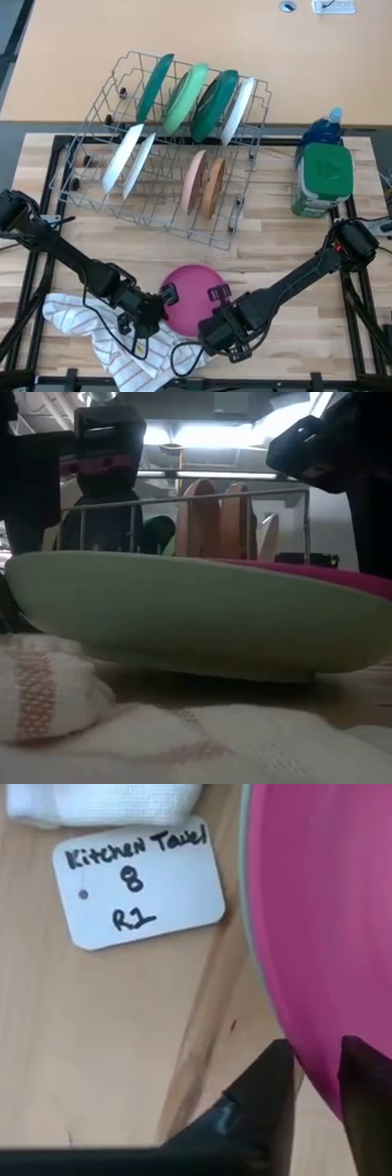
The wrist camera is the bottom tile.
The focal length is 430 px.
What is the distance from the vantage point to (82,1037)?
15.6 cm

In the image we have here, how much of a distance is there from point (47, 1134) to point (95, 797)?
4.53 inches

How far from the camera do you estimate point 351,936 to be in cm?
11.0

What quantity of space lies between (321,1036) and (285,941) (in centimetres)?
2.5

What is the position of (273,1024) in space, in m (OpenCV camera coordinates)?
(0.028, 0.016, 0.148)

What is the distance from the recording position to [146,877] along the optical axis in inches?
5.67

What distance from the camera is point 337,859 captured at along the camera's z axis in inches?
4.21

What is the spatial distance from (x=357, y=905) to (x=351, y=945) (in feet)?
0.04

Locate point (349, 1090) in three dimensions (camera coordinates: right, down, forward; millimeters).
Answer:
(34, 25, 91)

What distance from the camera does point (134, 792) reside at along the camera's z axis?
0.440 feet

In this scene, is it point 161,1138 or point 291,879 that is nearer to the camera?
point 291,879

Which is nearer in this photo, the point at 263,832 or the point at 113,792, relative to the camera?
the point at 263,832

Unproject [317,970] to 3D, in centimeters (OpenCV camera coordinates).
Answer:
(3.1, -0.2, 10.5)

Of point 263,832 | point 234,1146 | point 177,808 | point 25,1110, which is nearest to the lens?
point 234,1146

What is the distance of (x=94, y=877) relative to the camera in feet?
0.48

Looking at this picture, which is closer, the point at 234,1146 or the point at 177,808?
the point at 234,1146

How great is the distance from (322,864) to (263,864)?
0.02 meters

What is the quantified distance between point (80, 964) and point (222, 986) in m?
0.05

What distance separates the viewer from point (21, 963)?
0.508 ft

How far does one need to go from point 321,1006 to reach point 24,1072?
0.358 ft

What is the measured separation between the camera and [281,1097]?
7.2cm

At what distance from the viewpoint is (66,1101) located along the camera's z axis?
0.16 m

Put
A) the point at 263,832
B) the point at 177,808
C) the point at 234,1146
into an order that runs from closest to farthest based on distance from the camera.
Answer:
the point at 234,1146, the point at 263,832, the point at 177,808
